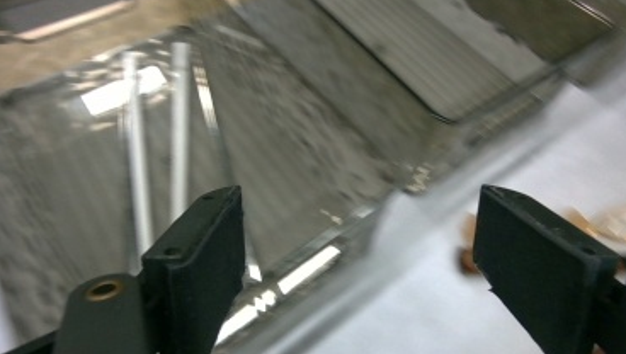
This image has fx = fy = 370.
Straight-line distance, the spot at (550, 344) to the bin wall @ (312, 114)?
0.228 m

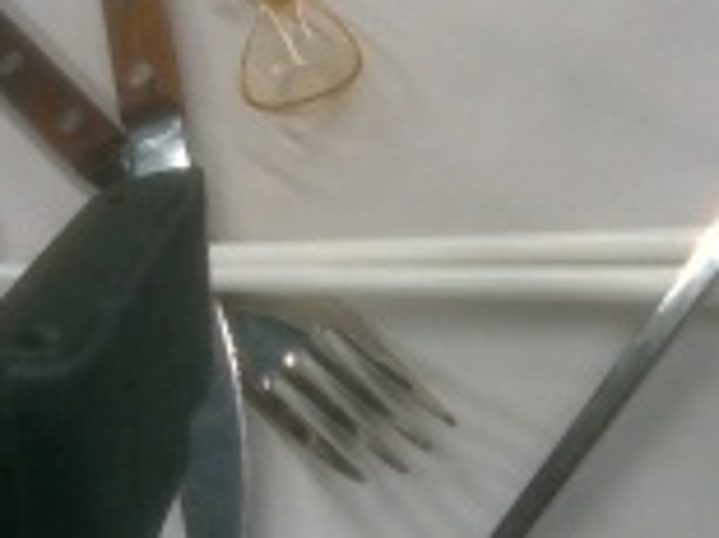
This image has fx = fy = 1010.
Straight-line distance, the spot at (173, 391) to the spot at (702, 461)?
0.109 m

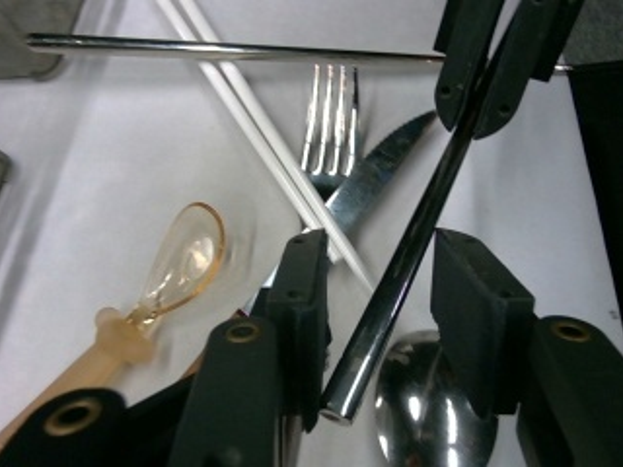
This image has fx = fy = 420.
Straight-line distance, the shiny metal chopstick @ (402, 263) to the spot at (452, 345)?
0.021 m

